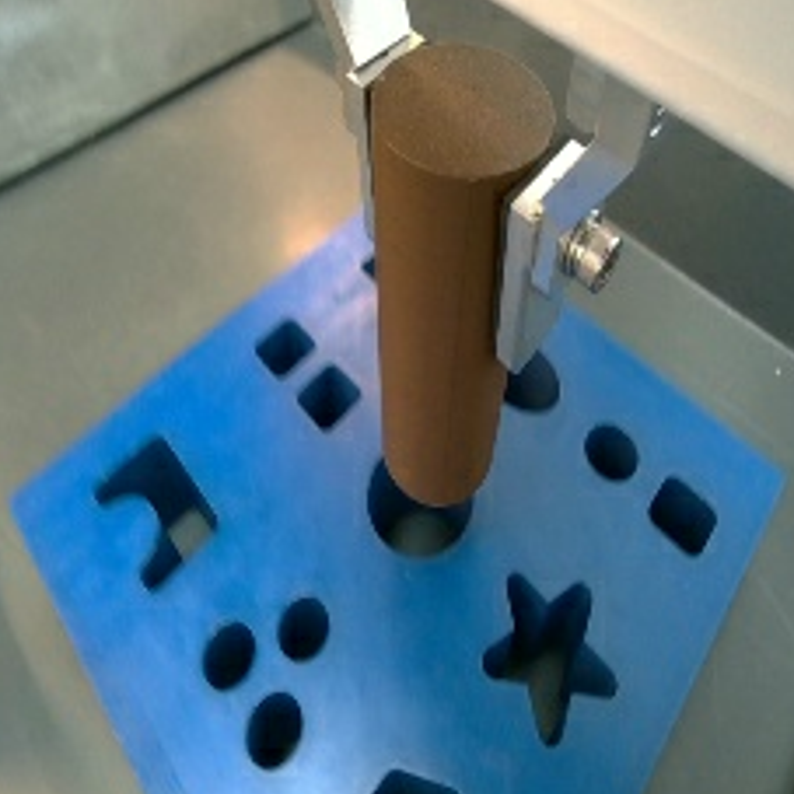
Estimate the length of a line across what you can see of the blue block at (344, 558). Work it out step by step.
True size ~ 24.5 cm
Edges: (85, 439), (676, 710)
Size in pixels = sqrt((676 - 85)**2 + (710 - 439)**2) = 650 px
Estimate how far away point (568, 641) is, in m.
0.222
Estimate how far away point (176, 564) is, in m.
0.227
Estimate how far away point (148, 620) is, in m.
0.195
